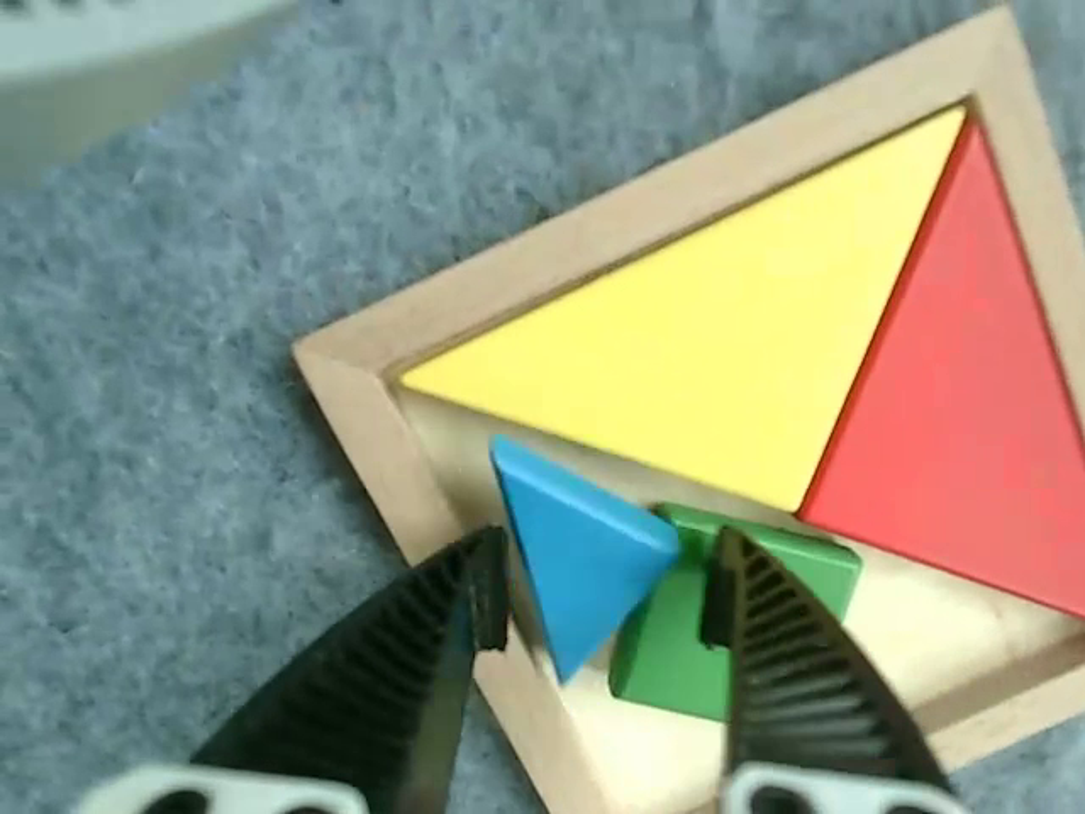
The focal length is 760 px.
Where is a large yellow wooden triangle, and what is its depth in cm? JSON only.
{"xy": [712, 340], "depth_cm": 12.2}
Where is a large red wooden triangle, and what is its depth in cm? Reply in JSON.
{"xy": [967, 390], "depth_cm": 12.5}
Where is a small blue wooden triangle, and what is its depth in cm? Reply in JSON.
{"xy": [577, 543], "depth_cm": 11.8}
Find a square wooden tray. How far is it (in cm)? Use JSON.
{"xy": [365, 426], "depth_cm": 12.3}
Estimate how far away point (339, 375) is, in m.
0.12
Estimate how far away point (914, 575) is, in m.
0.14
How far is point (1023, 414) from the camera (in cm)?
12.7
